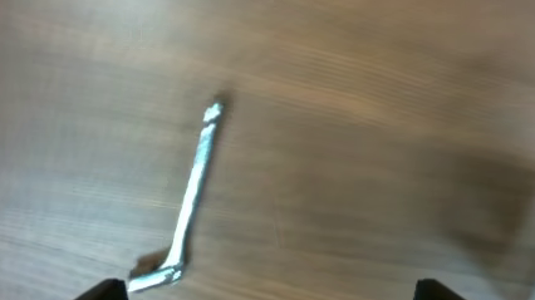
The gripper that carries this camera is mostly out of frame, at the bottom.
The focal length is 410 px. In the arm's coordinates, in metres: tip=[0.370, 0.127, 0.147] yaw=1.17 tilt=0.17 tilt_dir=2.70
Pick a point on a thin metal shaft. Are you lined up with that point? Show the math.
Thin metal shaft: at (168, 273)
Spot straight below the gripper: (272, 134)
Offset right in the image ≈ -0.070 m
Offset up in the image ≈ -0.097 m
Image right, in the arm's axes = (cos(yaw), sin(yaw)) = (cos(1.17), sin(1.17)) = (0.390, 0.921)
Image up, in the arm's axes = (-sin(yaw), cos(yaw)) = (-0.921, 0.390)
Move = offset right × image right + offset up × image up = -0.070 × (0.390, 0.921) + (-0.097) × (-0.921, 0.390) = (0.062, -0.102) m
Goal = tip + move = (0.370, 0.127) + (0.062, -0.102) = (0.432, 0.025) m
Length of the move = √(0.062² + (-0.102)²) = 0.119 m
Lined up (within 0.02 m)? 0.119 ≥ 0.02, so no
